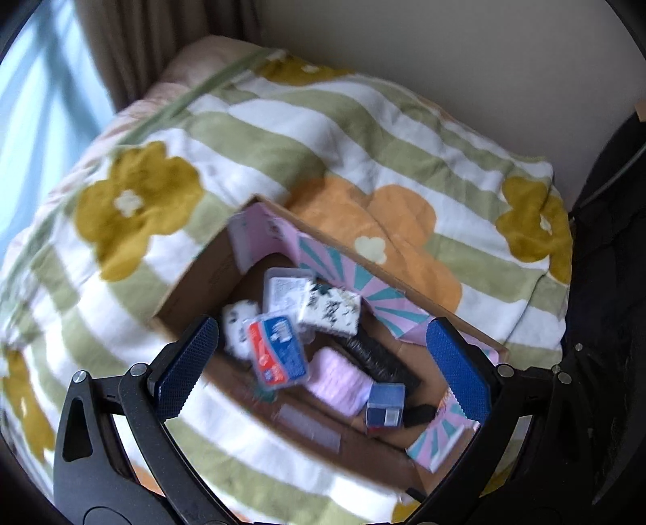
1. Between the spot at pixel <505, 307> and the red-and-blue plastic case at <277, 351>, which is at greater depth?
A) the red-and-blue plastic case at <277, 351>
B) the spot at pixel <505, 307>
B)
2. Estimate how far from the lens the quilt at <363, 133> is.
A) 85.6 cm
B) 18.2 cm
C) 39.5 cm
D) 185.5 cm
C)
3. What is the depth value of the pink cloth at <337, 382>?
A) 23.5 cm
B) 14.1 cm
A)
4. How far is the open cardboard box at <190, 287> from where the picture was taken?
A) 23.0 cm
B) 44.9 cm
A)
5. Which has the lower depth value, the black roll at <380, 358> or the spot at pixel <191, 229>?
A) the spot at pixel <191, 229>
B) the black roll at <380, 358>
B)
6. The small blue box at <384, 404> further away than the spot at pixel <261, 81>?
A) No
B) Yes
A)
